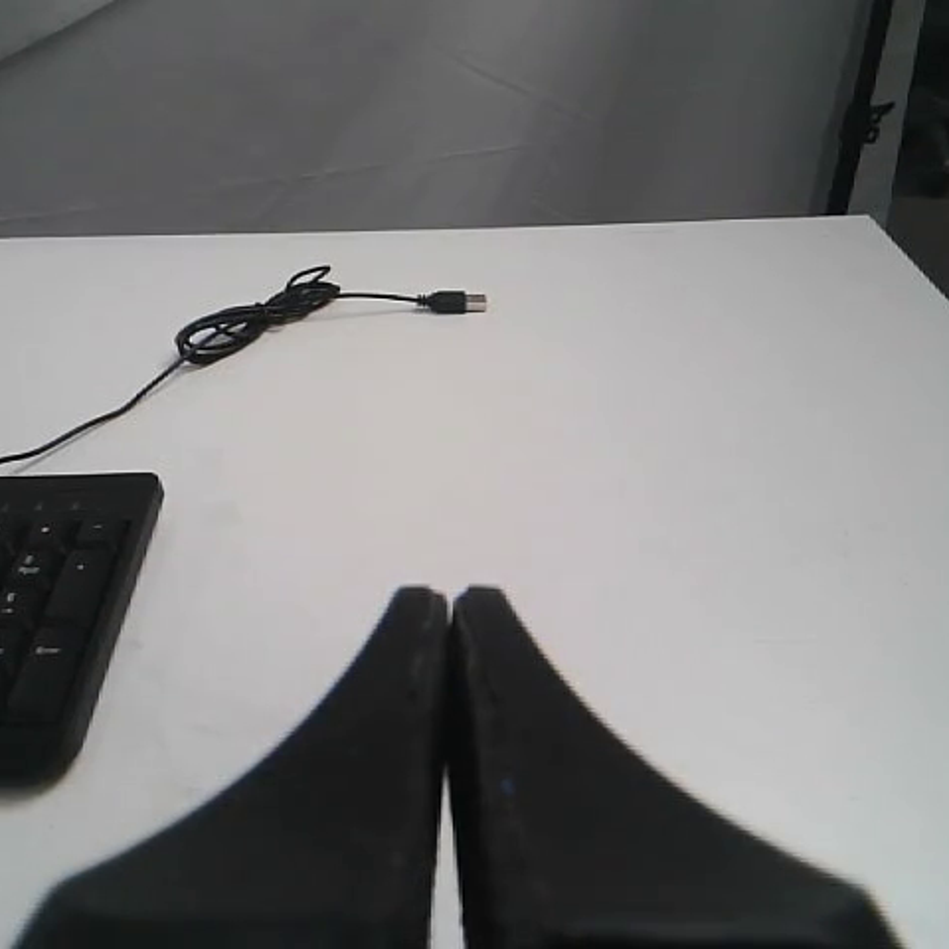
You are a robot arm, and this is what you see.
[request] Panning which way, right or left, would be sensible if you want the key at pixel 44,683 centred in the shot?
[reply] left
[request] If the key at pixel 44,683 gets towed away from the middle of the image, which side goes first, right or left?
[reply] left
